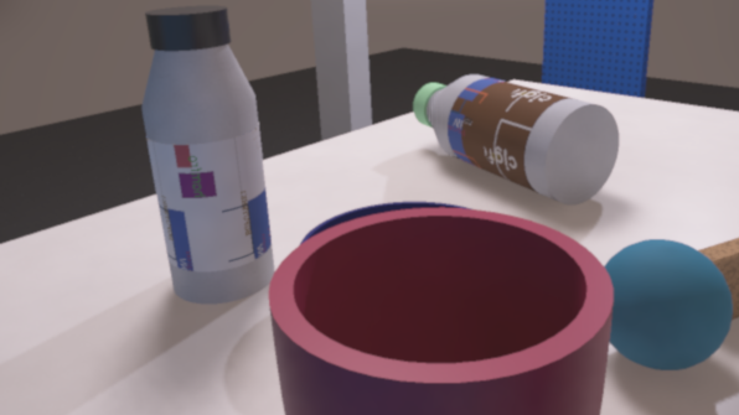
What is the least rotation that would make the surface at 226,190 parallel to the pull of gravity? About 0°
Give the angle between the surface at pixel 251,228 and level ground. About 90°
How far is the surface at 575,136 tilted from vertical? About 0°
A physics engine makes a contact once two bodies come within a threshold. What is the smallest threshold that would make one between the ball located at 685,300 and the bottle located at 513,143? About 9.9 cm
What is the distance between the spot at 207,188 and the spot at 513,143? About 16.5 cm
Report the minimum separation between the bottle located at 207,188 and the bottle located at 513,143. About 13.5 cm
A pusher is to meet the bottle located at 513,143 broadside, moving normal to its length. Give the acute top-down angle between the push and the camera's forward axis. About 60°
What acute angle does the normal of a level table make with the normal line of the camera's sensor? About 67°
